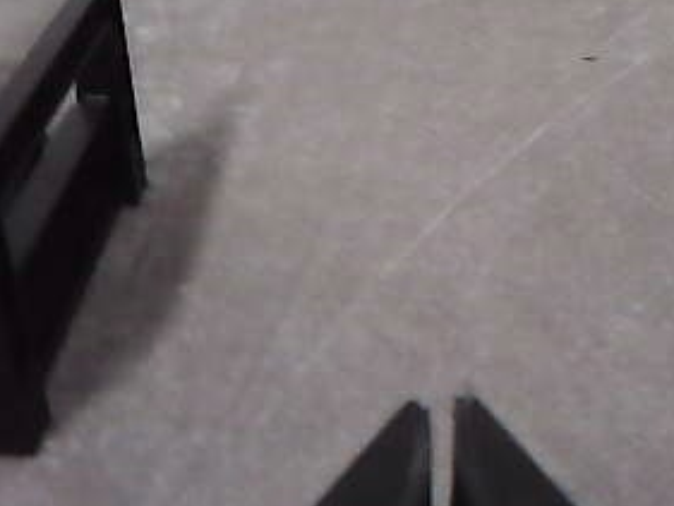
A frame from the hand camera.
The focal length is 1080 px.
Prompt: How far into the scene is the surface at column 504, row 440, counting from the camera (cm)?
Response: The camera sees the surface at column 504, row 440 at a depth of 10.9 cm.

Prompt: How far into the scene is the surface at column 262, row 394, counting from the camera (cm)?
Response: The camera sees the surface at column 262, row 394 at a depth of 29.4 cm.

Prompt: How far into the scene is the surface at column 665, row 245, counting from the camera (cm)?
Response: The camera sees the surface at column 665, row 245 at a depth of 34.2 cm.

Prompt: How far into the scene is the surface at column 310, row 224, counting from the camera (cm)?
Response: The camera sees the surface at column 310, row 224 at a depth of 35.3 cm.

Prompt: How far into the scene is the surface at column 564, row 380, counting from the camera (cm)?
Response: The camera sees the surface at column 564, row 380 at a depth of 29.6 cm.

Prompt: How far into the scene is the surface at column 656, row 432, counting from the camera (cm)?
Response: The camera sees the surface at column 656, row 432 at a depth of 27.9 cm.

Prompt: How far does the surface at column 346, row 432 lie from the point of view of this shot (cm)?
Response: The z-distance from the camera to the surface at column 346, row 432 is 28.3 cm.

